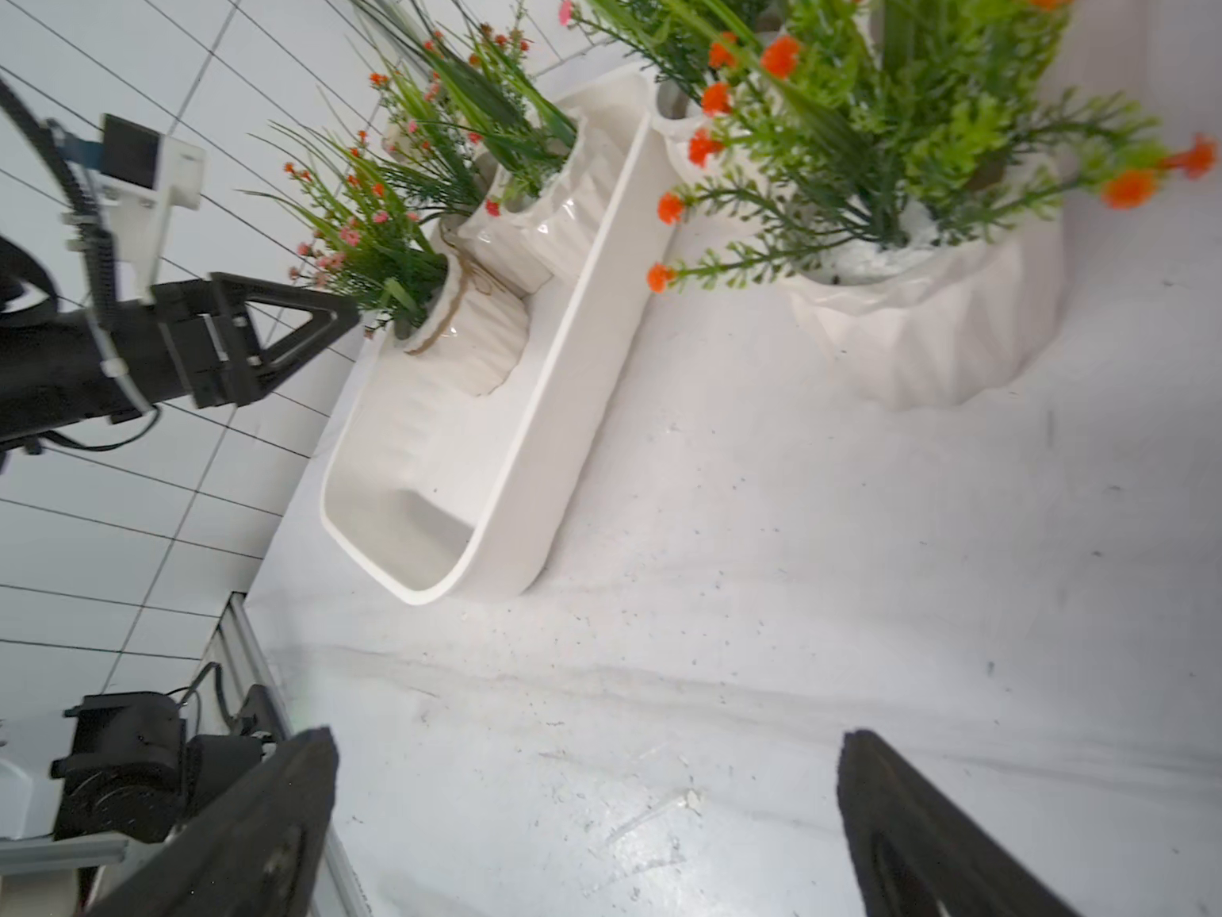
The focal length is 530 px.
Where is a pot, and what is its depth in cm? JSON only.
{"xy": [471, 338], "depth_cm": 41.8}
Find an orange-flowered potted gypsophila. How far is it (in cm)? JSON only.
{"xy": [888, 120], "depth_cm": 13.7}
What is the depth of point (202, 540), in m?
0.682
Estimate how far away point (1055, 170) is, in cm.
13.7
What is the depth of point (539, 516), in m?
0.315
